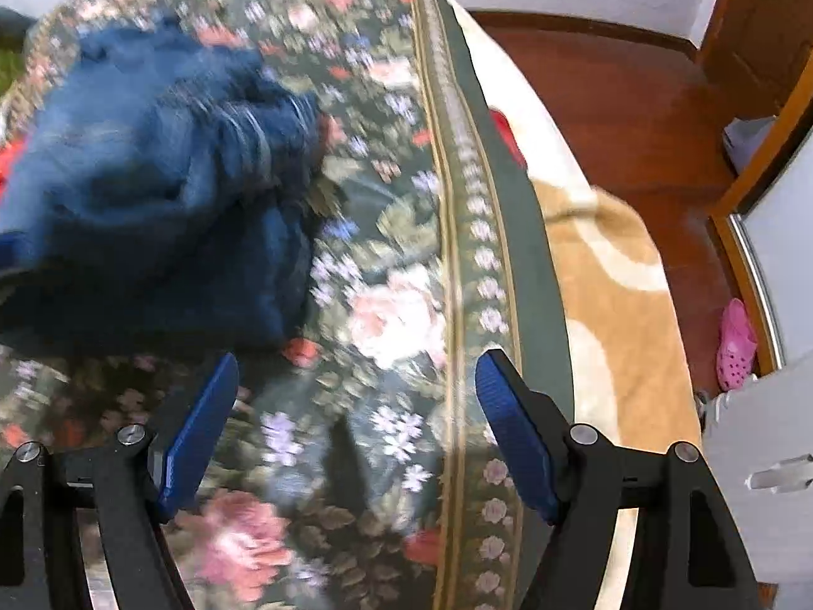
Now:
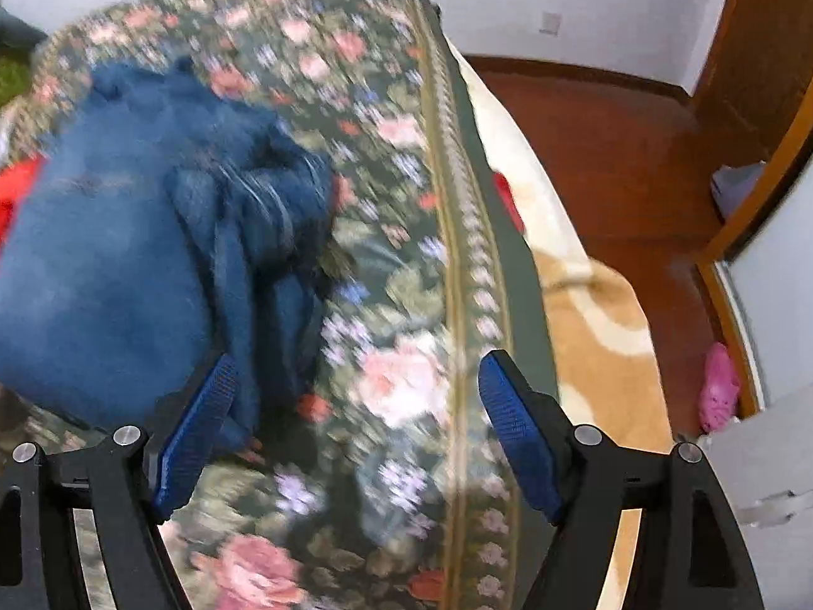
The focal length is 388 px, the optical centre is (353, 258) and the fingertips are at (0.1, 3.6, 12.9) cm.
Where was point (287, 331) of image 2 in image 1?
[273, 270]
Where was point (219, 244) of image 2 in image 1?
[194, 171]
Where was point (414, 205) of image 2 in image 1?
[407, 141]
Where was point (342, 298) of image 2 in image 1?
[331, 236]
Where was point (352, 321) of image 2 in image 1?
[341, 259]
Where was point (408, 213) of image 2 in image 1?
[400, 149]
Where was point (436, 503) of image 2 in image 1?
[432, 452]
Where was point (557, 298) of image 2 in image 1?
[562, 228]
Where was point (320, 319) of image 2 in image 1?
[309, 259]
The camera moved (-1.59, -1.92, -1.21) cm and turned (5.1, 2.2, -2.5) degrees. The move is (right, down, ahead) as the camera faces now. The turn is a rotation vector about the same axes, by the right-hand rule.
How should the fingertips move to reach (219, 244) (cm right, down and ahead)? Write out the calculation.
In image 1: (194, 171)
Lens distortion: too large to triangulate
Depth ≈ 19.0 cm
Right of the camera ≈ -6.8 cm
Down from the camera ≈ -0.7 cm
Offset = (right, down, depth) − fingertips = (-6.8, -0.7, 19.0) − (0.1, 3.6, 12.9) = (-6.9, -4.3, 6.1) cm
Between the fingers? no
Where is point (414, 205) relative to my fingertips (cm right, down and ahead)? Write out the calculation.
In image 1: (407, 141)
Lens distortion: too large to triangulate
Depth ≈ 30.4 cm
Right of the camera = (x − centre x) × depth ÷ focal length = (414 − 353) × 30.4 ÷ 388 = 4.8 cm
Down from the camera = (y − centre y) × depth ÷ focal length = (205 − 258) × 30.4 ÷ 388 = -4.2 cm
Offset = (right, down, depth) − fingertips = (4.8, -4.2, 30.4) − (0.1, 3.6, 12.9) = (4.7, -7.8, 17.5) cm
Between the fingers? no
